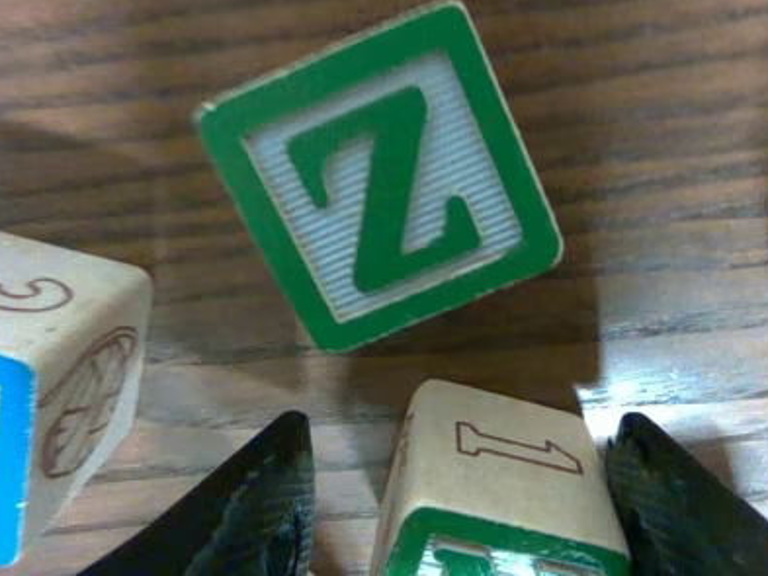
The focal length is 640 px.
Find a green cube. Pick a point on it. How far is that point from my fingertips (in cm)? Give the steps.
Where the fingertips would meet: at (449, 449), depth ~ 9.5 cm
Green cube: at (366, 153), depth ~ 6.4 cm
Ahead = object depth - fingertip depth = 6.4 - 9.5 = -3.1 cm
Right of the fingertips ~ -0.8 cm
Down from the fingertips ~ -4.1 cm
Total distance = sqrt(ahead**2 + right**2 + down**2) = sqrt((-3.1)**2 + (-0.8)**2 + (-4.1)**2) = 5.2 cm
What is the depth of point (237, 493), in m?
0.068
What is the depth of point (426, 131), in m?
0.064
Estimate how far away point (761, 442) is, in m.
0.109
